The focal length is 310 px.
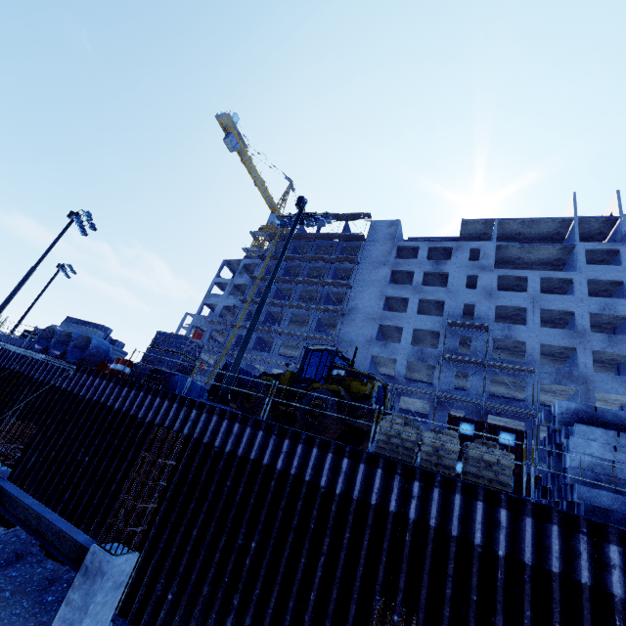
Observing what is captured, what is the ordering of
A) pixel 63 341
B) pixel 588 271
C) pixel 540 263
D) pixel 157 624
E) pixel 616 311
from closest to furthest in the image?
pixel 157 624 → pixel 63 341 → pixel 616 311 → pixel 588 271 → pixel 540 263

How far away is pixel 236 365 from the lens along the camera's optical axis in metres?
13.1

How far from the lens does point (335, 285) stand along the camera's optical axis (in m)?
41.8

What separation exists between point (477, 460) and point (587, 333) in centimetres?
2996

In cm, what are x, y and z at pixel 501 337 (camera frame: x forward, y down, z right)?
(3222, 257, 1938)

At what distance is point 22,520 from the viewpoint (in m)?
6.86

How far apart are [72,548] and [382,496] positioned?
706 cm

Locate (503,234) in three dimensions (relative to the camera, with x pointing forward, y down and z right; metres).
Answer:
(41.09, -10.34, 24.98)

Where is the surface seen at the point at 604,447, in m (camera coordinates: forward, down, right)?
(7.96, 3.42, 7.43)

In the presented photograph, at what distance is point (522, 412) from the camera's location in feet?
90.8

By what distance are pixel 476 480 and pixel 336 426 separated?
4.91 metres

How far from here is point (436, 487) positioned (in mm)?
8133

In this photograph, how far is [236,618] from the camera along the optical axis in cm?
823

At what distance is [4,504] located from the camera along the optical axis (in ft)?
23.8

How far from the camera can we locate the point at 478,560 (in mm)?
7199

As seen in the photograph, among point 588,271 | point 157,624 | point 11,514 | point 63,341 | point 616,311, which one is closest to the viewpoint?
point 11,514

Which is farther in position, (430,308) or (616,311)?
(430,308)

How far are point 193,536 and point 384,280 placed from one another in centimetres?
3521

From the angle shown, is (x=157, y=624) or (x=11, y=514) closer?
(x=11, y=514)

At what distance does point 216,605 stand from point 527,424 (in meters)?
29.3

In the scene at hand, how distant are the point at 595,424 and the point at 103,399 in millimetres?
17675

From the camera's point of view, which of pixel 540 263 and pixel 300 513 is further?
pixel 540 263

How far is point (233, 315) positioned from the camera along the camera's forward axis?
5238 cm
